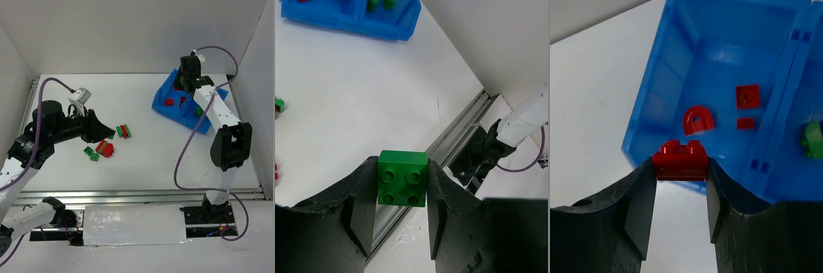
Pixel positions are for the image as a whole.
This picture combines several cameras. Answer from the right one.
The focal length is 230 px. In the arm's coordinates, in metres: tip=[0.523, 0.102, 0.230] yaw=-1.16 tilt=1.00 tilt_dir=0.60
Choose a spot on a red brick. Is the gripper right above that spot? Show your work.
Red brick: at (680, 160)
Where the gripper would land: (680, 163)
Offset right in the picture ≈ 0.007 m
Offset up in the picture ≈ 0.002 m
Picture right, in the arm's axes = (cos(yaw), sin(yaw)) = (cos(-1.16), sin(-1.16)) = (0.399, -0.917)
Picture up, in the arm's axes = (-sin(yaw), cos(yaw)) = (0.917, 0.399)
Move = offset right · picture right + offset up · picture up = 0.007 · (0.399, -0.917) + 0.002 · (0.917, 0.399) = (0.005, -0.006) m
New position = tip + move = (0.523, 0.102) + (0.005, -0.006) = (0.528, 0.096) m
Distance to move = √(0.005² + (-0.006)²) = 0.008 m
Lined up (within 0.02 m)? 0.008 < 0.02, so yes
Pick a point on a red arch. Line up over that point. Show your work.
Red arch: at (698, 120)
Where the gripper would land: (680, 163)
Offset right in the picture ≈ -0.036 m, after correcting for the viewing angle (in raw pixels, the point is right of the landing spot)
Offset up in the picture ≈ 0.059 m
Picture right, in the arm's axes = (cos(yaw), sin(yaw)) = (cos(-1.16), sin(-1.16)) = (0.399, -0.917)
Picture up, in the arm's axes = (-sin(yaw), cos(yaw)) = (0.917, 0.399)
Move = offset right · picture right + offset up · picture up = -0.036 · (0.399, -0.917) + 0.059 · (0.917, 0.399) = (0.040, 0.057) m
New position = tip + move = (0.523, 0.102) + (0.040, 0.057) = (0.563, 0.159) m
Distance to move = √(0.040² + 0.057²) = 0.070 m
Lined up to begin with (within 0.02 m)? 0.070 ≥ 0.02, so no
